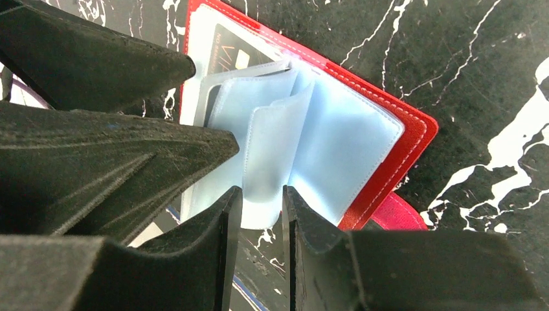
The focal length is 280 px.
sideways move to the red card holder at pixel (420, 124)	70 millimetres to the right
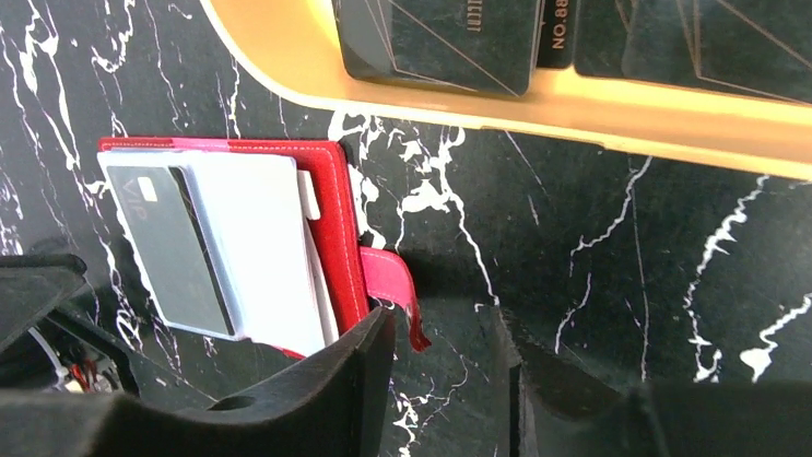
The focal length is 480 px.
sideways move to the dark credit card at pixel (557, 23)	31 millimetres to the right
